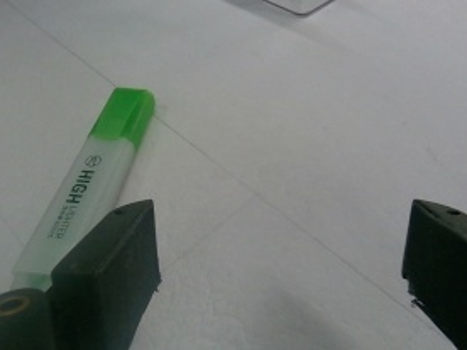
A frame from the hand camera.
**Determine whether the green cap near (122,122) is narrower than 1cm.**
no

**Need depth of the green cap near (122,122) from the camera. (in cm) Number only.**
18.5

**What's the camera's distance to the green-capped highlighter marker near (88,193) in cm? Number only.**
15.7

